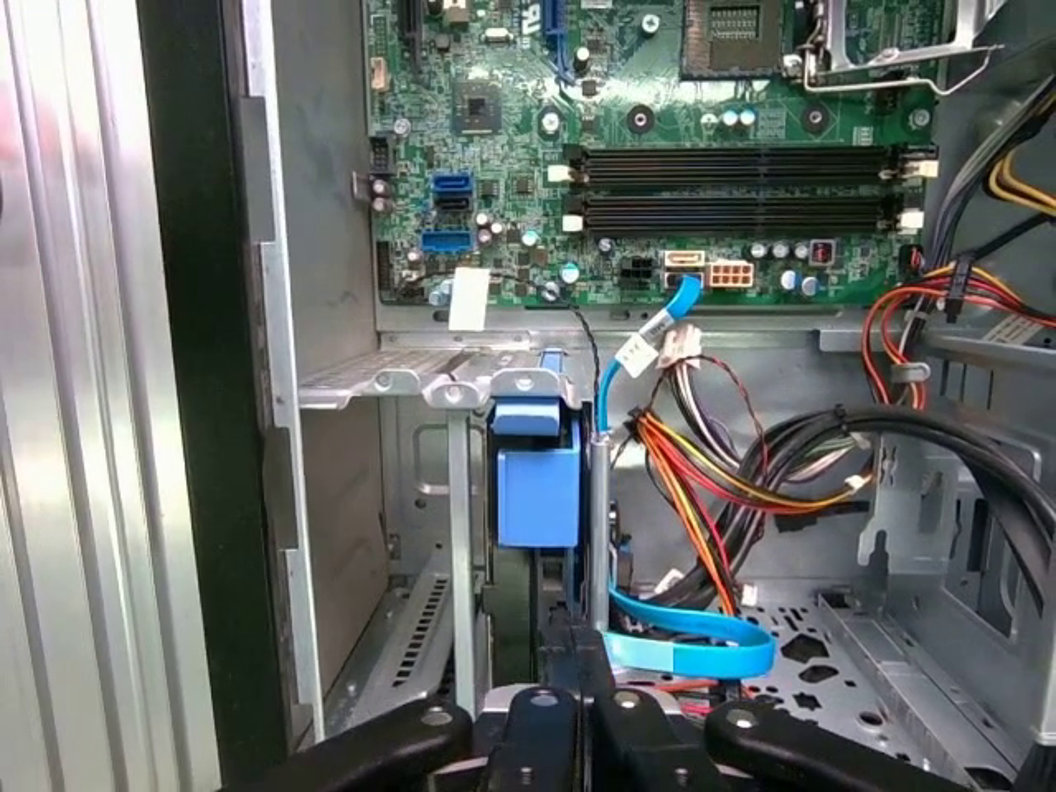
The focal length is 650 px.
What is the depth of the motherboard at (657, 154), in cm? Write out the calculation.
Real size ~ 23.8 cm
Opposite edges: (372, 154), (934, 154)
Size in pixels = 934 - 372 = 562 px
Distance = focal length * real size / size in pixels = 650 * 23.8 / 562 = 27.5 cm
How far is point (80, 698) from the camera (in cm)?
37.4
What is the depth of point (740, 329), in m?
0.309
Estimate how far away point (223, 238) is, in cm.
14.8
